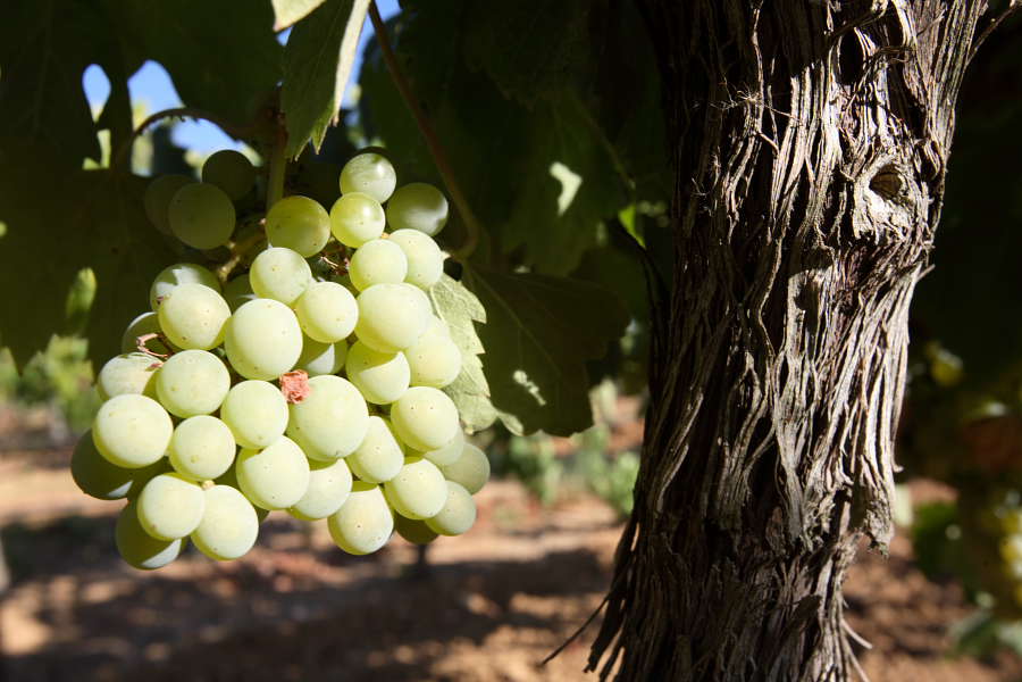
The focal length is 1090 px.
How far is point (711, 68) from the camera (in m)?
0.232
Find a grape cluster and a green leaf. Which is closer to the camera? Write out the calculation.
Grape cluster: pixel (286, 376), depth ≈ 23.8 cm
Green leaf: pixel (543, 346), depth ≈ 29.2 cm
Depths: 23.8 < 29.2
Closer to the camera: grape cluster
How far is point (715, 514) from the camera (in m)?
0.231
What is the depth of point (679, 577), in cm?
23.7
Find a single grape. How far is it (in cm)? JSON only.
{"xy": [108, 473], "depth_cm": 23.5}
